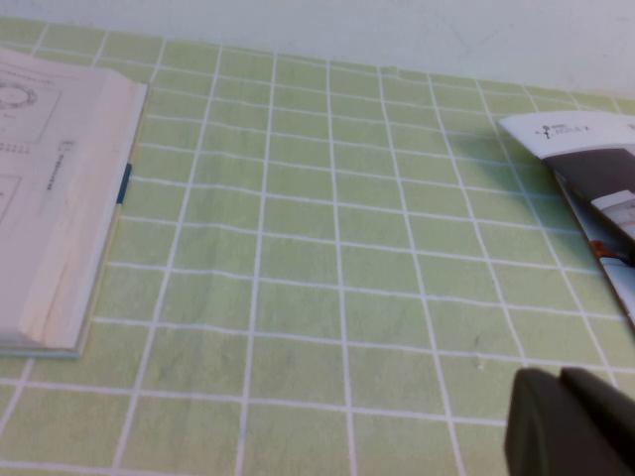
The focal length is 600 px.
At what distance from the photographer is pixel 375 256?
384 mm

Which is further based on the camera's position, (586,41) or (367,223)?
(586,41)

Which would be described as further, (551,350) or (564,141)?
(564,141)

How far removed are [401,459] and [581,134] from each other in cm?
34.9

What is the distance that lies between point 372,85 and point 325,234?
22.2cm

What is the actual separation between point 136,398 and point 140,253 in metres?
0.097

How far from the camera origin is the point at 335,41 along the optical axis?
565 mm

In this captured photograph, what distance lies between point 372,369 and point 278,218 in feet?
0.411

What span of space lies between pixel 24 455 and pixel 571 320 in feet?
1.006

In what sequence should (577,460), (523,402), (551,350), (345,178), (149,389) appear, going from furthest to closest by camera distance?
(345,178) → (551,350) → (149,389) → (523,402) → (577,460)

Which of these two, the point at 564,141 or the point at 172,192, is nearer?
the point at 172,192

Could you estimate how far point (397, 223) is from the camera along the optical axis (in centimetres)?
41.3

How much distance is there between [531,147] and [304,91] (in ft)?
0.639

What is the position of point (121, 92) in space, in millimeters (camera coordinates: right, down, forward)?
(-144, -118, 449)

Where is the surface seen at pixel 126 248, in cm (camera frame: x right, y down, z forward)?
(-10.9, -0.2, 34.8)

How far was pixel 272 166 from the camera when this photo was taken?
0.435 metres

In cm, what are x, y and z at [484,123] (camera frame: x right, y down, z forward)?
(15.0, -11.4, 54.1)

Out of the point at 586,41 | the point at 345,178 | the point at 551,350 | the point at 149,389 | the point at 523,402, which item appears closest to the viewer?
the point at 523,402

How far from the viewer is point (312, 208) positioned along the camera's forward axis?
407 mm

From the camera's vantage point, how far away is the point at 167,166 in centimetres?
41.2

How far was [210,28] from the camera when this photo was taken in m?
0.547

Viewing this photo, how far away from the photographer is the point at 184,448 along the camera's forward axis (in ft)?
0.871

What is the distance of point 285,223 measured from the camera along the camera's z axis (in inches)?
15.39
